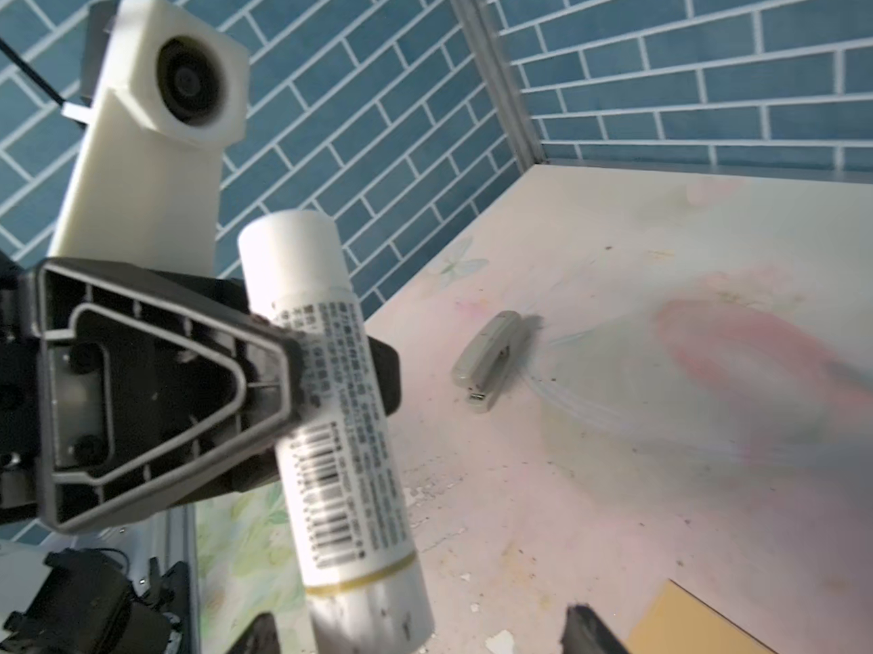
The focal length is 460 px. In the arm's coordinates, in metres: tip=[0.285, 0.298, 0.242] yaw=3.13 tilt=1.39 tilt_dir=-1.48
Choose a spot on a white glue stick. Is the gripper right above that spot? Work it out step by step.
White glue stick: at (344, 452)
Spot straight below the gripper: (410, 633)
Offset right in the image ≈ 0.003 m
Offset up in the image ≈ 0.021 m
Image right, in the arm's axes = (cos(yaw), sin(yaw)) = (cos(3.13), sin(3.13)) = (-1.000, 0.012)
Image up, in the arm's axes = (-sin(yaw), cos(yaw)) = (-0.012, -1.000)
Move = offset right × image right + offset up × image up = 0.003 × (-1.000, 0.012) + 0.021 × (-0.012, -1.000) = (-0.003, -0.021) m
Goal = tip + move = (0.285, 0.298) + (-0.003, -0.021) = (0.282, 0.277) m
Distance to move = √((-0.003)² + (-0.021)²) = 0.021 m
Lined up (within 0.02 m)? 0.021 ≥ 0.02, so no
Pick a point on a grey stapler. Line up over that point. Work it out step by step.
Grey stapler: at (490, 361)
Spot straight below the gripper: (410, 633)
Offset right in the image ≈ -0.018 m (measured in the arm's xy plane; from this camera angle, the point appears right of the landing spot)
Offset up in the image ≈ 0.313 m
Image right, in the arm's axes = (cos(yaw), sin(yaw)) = (cos(3.13), sin(3.13)) = (-1.000, 0.012)
Image up, in the arm's axes = (-sin(yaw), cos(yaw)) = (-0.012, -1.000)
Move = offset right × image right + offset up × image up = -0.018 × (-1.000, 0.012) + 0.313 × (-0.012, -1.000) = (0.014, -0.313) m
Goal = tip + move = (0.285, 0.298) + (0.014, -0.313) = (0.299, -0.015) m
Distance to move = √(0.014² + (-0.313)²) = 0.313 m
Lined up to begin with (within 0.02 m)? 0.313 ≥ 0.02, so no
